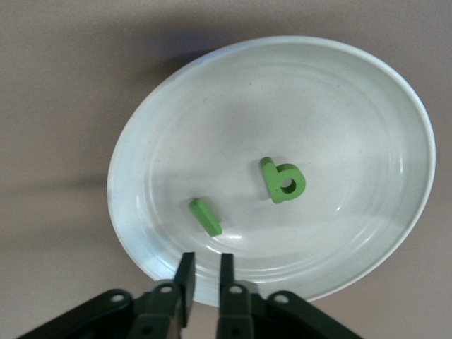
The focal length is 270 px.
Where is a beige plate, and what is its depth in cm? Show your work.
Location: (396, 92)
Endpoints: (107, 178), (435, 161)
Span in pixels = √((435 - 107)² + (178 - 161)²) = 328 px
Physical span ≈ 18.8 cm
Distance from the camera = focal length · physical span / span in pixels = 270 · 18.8 / 328 = 15.5 cm
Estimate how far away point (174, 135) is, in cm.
16.1
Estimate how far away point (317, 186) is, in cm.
18.8
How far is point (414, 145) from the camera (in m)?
0.159
